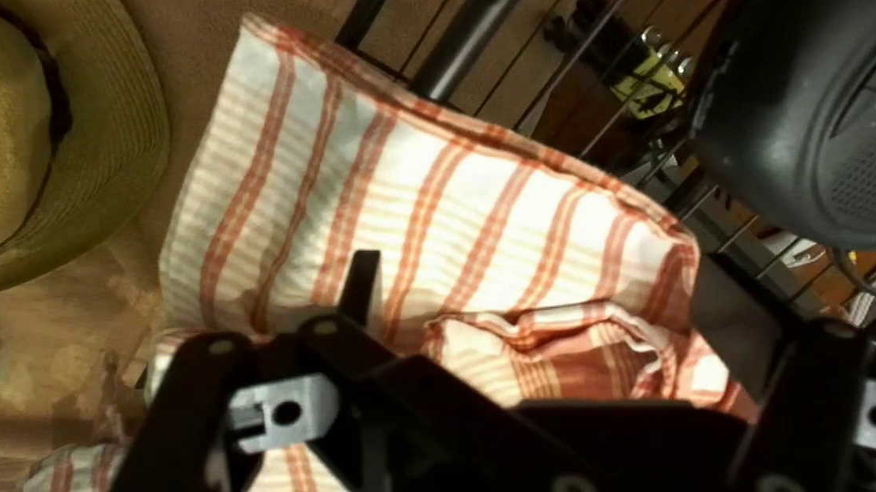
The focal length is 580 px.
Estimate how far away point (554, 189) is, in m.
0.22
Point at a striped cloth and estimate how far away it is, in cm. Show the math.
Position in the image: (538, 260)
Opposite edges: (178, 200), (681, 226)
Size in pixels = sqrt((681 - 178)^2 + (226 - 200)^2) = 504 px
Physical size: about 20.1 cm
Depth = focal length * physical size / size in pixels = 580 * 20.1 / 504 = 23.1 cm
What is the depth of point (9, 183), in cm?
39.2
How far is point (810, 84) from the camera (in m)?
0.17
